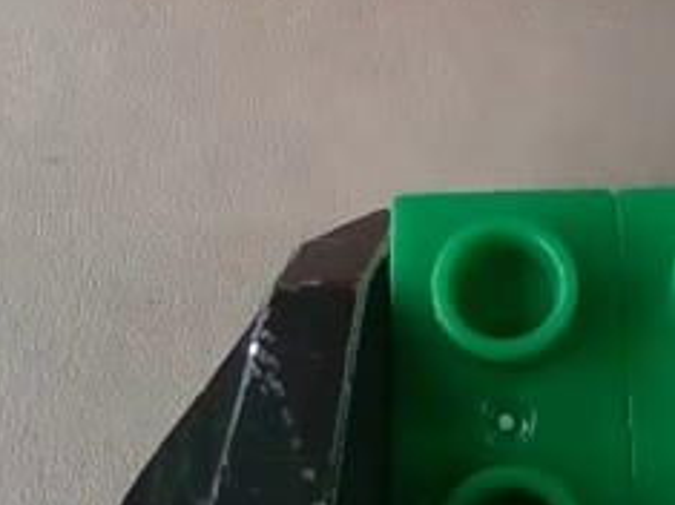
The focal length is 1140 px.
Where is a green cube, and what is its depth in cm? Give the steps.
Location: (509, 394)
Edge pixels: (392, 441), (628, 431)
Apparent span = √((628 − 392)² + (441 − 431)²) = 236 px
Actual span ≈ 1.6 cm
Depth = focal length × actual span / apparent span = 1140 × 1.6 / 236 = 7.7 cm
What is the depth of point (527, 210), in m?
0.082
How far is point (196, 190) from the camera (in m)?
0.120
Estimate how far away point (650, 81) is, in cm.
12.7
